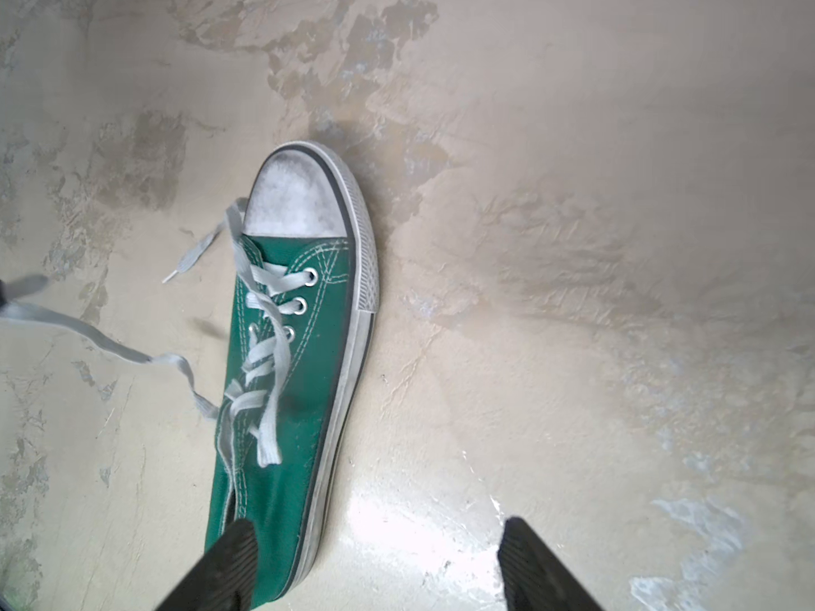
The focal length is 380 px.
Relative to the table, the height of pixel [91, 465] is 0.000 meters.
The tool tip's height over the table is 0.123 meters.
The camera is 0.210 meters above the table.
